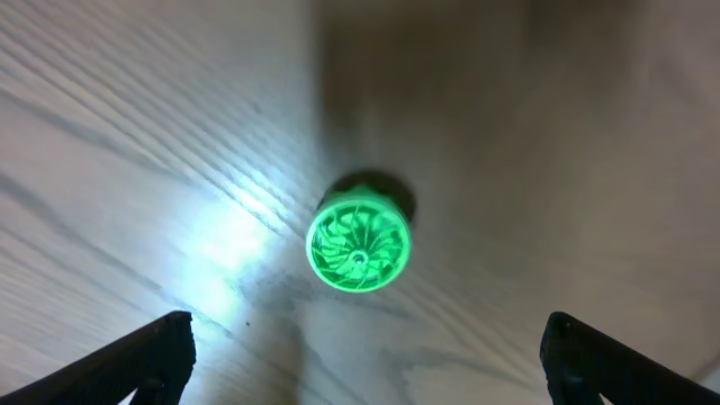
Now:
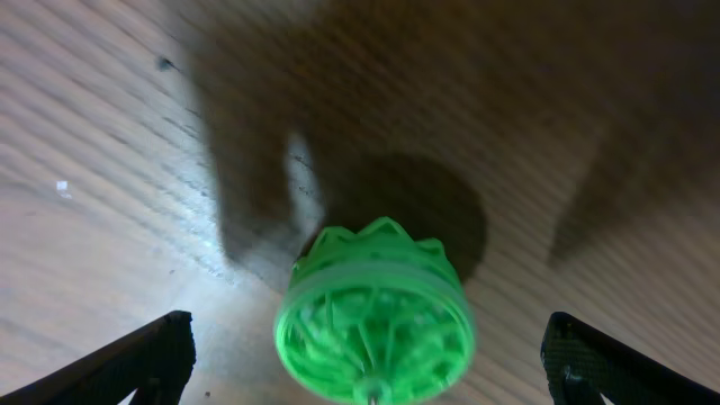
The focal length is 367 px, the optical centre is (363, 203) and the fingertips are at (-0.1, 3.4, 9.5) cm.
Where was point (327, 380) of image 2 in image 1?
[334, 263]
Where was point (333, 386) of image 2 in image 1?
[337, 268]
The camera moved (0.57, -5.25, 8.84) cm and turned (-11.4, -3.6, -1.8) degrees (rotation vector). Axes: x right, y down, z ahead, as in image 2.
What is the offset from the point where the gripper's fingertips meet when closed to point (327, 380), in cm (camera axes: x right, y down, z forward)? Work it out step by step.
Match in image 1: (334, 263)
Lens distortion: small
With the camera's turn undone = (334, 263) rotated by (11.4, 3.6, 1.8) degrees = (357, 189)
Shift in y = 189 − 380 = -191 px
Pixels from centre = 189 − 203 = -14 px
Depth = (focal length × move down − pixels from centre × move ahead) ÷ shift = (367 × (-5.25) − (-14) × 8.84) ÷ (-191) = (-1926.75 − (-123.76)) ÷ (-191) = -1802.99 ÷ (-191) = 9.4 cm
Right of the camera = (x − centre x) × depth ÷ focal length = (327 − 363) × 9.4 ÷ 367 = -0.9 cm
Down from the camera = (y − centre y) × depth ÷ focal length = (380 − 203) × 9.4 ÷ 367 = 4.5 cm
Offset = (right, down, depth) − fingertips = (-0.9, 4.5, 9.4) − (-0.1, 3.4, 9.5) = (-0.8, 1.1, -0.1) cm
Between the fingers? maybe
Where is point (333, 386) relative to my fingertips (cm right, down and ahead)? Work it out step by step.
Match in image 1: (337, 268)
Lens distortion: small
With the camera's turn undone = (337, 268) rotated by (11.4, 3.6, 1.8) degrees = (360, 194)
Shift in y = 194 − 386 = -192 px
Pixels from centre = 194 − 203 = -9 px
Depth = (focal length × move down − pixels from centre × move ahead) ÷ shift = (367 × (-5.25) − (-9) × 8.84) ÷ (-192) = (-1926.75 − (-79.56)) ÷ (-192) = -1847.19 ÷ (-192) = 9.6 cm
Right of the camera = (x − centre x) × depth ÷ focal length = (333 − 363) × 9.6 ÷ 367 = -0.8 cm
Down from the camera = (y − centre y) × depth ÷ focal length = (386 − 203) × 9.6 ÷ 367 = 4.8 cm
Offset = (right, down, depth) − fingertips = (-0.8, 4.8, 9.6) − (-0.1, 3.4, 9.5) = (-0.7, 1.4, 0.1) cm
Between the fingers? maybe
